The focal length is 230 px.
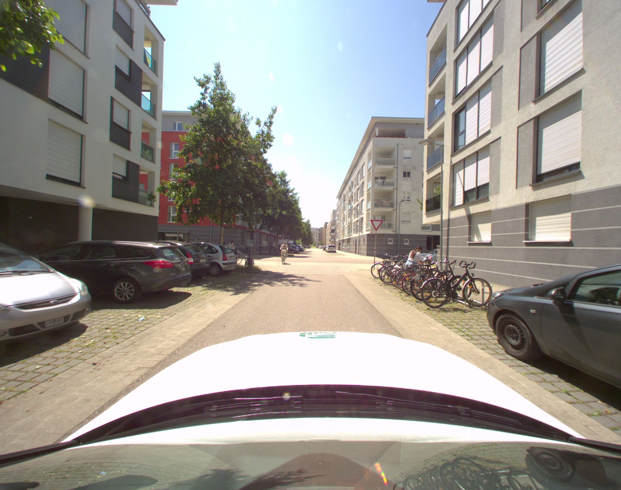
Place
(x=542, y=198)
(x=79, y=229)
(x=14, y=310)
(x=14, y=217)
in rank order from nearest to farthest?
(x=14, y=310)
(x=542, y=198)
(x=14, y=217)
(x=79, y=229)

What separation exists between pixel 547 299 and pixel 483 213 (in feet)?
30.2

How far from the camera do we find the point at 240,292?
7434 millimetres

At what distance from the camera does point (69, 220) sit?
11.5 metres

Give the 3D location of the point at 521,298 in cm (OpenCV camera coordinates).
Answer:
(275, 73, 309)

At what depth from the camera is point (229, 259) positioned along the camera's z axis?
10919mm

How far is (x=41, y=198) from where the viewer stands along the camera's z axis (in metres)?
9.82

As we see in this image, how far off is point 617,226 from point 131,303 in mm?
11959

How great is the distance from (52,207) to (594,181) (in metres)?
20.3

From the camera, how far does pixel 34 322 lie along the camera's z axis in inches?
128

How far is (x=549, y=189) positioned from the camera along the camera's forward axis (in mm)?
7264

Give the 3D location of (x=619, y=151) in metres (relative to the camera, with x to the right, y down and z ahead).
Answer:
(7.35, -2.19, 5.61)

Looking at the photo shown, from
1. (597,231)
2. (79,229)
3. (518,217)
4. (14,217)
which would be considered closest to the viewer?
(597,231)

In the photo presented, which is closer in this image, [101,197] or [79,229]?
[101,197]

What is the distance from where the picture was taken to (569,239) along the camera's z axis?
665 cm

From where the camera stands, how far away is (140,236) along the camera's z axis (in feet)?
48.4

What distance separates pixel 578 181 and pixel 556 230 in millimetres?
1474

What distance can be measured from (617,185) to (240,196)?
14.6m

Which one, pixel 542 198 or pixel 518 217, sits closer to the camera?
pixel 542 198

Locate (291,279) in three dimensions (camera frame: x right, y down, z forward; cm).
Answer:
(-105, 160, 1045)

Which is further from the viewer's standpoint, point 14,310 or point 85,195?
point 85,195

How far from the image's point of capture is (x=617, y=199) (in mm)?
5605

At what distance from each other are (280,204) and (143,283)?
27.9 meters
